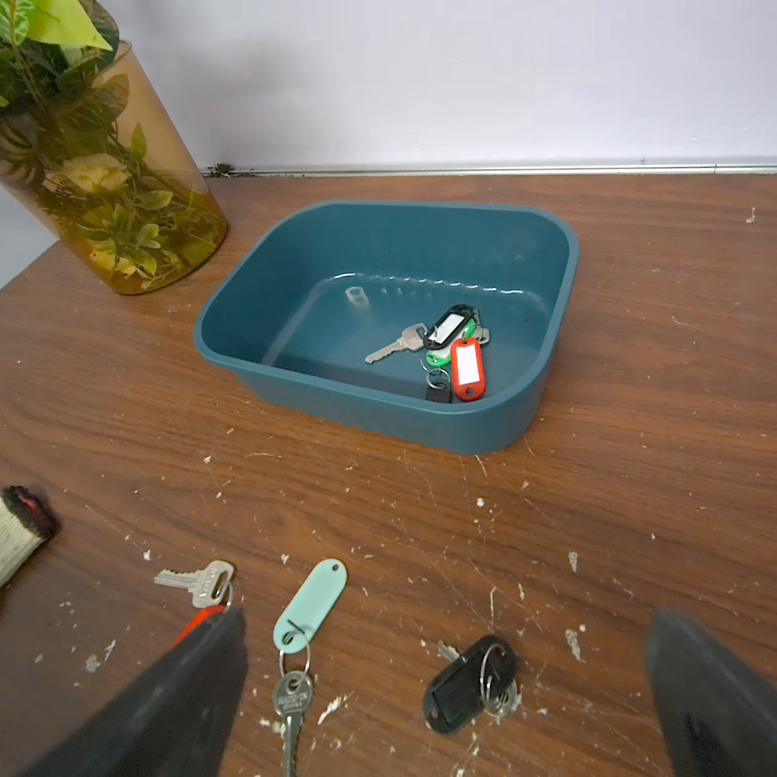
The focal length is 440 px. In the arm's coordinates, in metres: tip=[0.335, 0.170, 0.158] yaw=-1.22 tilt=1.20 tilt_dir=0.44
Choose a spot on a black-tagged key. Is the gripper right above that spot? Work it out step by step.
Black-tagged key: at (465, 687)
Where the gripper would land: (496, 725)
Offset right in the image: about -0.013 m
Offset up in the image: about 0.013 m
Image right, in the arm's axes = (cos(yaw), sin(yaw)) = (cos(-1.22), sin(-1.22)) = (0.344, -0.939)
Image up, in the arm's axes = (-sin(yaw), cos(yaw)) = (0.939, 0.344)
Move = offset right * image right + offset up * image up = -0.013 * (0.344, -0.939) + 0.013 * (0.939, 0.344) = (0.008, 0.017) m
Target = tip + move = (0.335, 0.170) + (0.008, 0.017) = (0.343, 0.187) m
Distance to move = sqrt(0.008^2 + 0.017^2) = 0.019 m
Lined up (within 0.02 m)? 0.019 < 0.02, so yes
